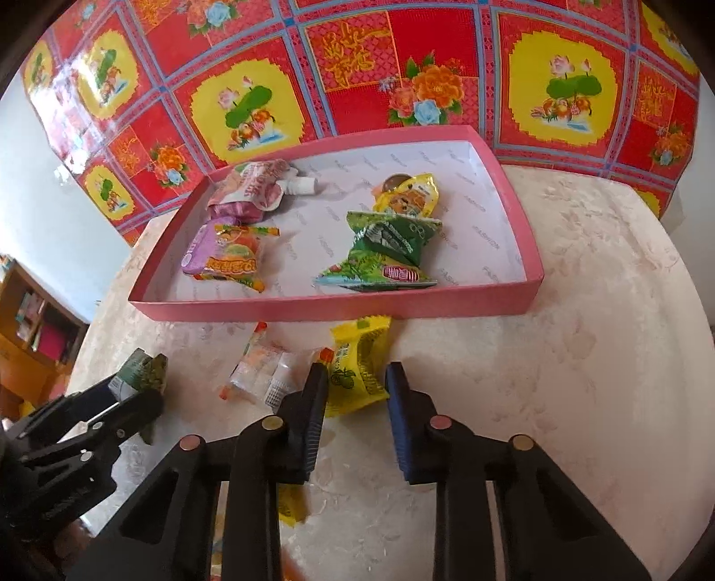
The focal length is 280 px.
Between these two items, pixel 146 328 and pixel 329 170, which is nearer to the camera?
pixel 146 328

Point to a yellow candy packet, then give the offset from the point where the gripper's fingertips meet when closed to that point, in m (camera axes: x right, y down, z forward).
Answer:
(360, 364), offset (0.000, -0.008, -0.011)

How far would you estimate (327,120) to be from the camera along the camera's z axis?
207 millimetres

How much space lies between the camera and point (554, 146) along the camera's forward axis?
0.180m

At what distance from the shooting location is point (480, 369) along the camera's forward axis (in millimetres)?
120

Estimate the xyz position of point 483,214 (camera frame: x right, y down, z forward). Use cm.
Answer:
(8.7, -5.9, 17.0)

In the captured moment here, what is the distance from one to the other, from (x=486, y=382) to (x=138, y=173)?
1.407 feet

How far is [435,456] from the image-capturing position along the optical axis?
0.216ft

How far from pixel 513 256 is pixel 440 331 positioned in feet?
0.217

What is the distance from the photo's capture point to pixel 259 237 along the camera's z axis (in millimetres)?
179

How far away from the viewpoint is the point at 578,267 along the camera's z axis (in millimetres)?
132

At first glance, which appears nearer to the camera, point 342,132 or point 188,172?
point 342,132

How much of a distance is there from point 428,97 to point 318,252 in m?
0.160

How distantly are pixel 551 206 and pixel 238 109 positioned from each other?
28.4cm

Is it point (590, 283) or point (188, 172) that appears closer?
point (590, 283)

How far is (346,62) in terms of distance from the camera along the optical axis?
0.158 meters

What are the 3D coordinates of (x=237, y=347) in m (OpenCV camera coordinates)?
(-0.075, 0.030, 0.156)

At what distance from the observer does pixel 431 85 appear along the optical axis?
0.546 feet
